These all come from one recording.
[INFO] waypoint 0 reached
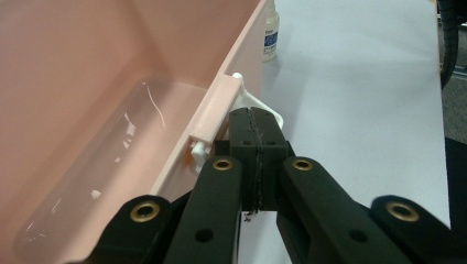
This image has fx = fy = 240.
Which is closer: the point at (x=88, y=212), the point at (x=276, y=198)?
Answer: the point at (x=276, y=198)
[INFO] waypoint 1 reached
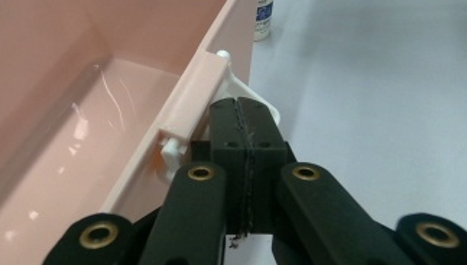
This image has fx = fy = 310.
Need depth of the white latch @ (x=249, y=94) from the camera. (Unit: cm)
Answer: 10.7 centimeters
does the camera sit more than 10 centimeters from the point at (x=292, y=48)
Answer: yes
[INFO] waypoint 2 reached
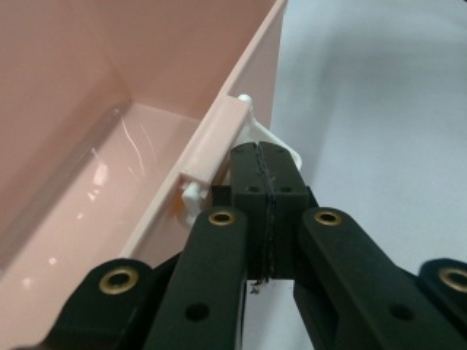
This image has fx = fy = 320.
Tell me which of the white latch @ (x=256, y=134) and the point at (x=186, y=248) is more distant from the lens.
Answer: the white latch @ (x=256, y=134)
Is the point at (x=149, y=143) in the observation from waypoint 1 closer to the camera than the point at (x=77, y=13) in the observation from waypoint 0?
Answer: yes
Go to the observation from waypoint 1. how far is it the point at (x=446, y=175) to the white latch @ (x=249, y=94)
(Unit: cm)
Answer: 18.3 centimeters
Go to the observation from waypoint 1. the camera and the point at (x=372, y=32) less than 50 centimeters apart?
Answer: yes
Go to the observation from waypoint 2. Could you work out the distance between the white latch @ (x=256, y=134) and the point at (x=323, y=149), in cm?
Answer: 15.6 centimeters
